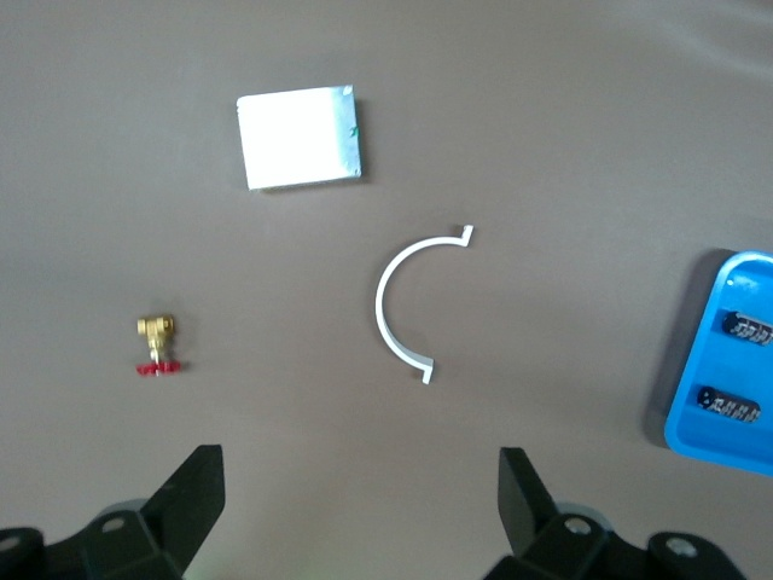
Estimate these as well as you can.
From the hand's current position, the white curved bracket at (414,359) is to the right.
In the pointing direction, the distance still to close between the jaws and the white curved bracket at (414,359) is 41.3 centimetres.
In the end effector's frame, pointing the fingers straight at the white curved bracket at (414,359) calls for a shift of 4.0 centimetres right and 5.4 centimetres down.
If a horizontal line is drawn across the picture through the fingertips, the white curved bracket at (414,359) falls above it.
